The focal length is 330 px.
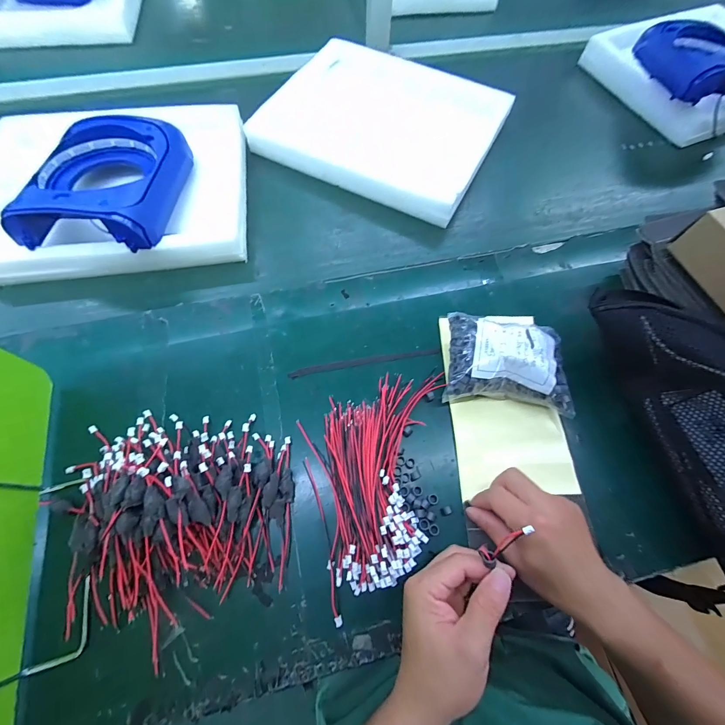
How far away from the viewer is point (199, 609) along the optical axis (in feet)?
0.955

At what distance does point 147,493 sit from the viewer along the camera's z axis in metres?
0.281

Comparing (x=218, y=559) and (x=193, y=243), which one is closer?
(x=218, y=559)

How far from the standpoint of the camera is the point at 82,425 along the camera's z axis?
354 millimetres

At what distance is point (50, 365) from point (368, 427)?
36.9 cm

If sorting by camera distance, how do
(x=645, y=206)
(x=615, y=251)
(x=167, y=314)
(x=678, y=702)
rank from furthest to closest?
(x=645, y=206)
(x=615, y=251)
(x=167, y=314)
(x=678, y=702)

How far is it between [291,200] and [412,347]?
32.0 cm

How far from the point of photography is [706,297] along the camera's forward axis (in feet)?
1.195

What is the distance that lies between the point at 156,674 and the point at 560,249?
64.8 centimetres

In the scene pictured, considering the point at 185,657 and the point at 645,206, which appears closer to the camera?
the point at 185,657

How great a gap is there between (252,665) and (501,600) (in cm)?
21.1

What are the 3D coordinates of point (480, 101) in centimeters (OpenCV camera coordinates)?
(18.6, -41.0, 52.4)

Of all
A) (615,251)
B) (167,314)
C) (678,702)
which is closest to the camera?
(678,702)

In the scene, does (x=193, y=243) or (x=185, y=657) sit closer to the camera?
(x=185, y=657)

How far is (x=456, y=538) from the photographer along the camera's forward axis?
31.8 centimetres

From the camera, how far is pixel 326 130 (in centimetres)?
55.0

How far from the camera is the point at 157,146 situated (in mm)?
450

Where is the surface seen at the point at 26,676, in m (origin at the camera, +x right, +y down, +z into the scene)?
(-0.271, 0.254, 0.269)

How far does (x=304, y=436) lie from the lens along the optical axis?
36.1cm

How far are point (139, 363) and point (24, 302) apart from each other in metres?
0.216

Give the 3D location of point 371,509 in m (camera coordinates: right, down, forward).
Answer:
(0.008, 0.139, 0.316)

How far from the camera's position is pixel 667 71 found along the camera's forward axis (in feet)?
1.793

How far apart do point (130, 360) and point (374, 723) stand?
41.4cm
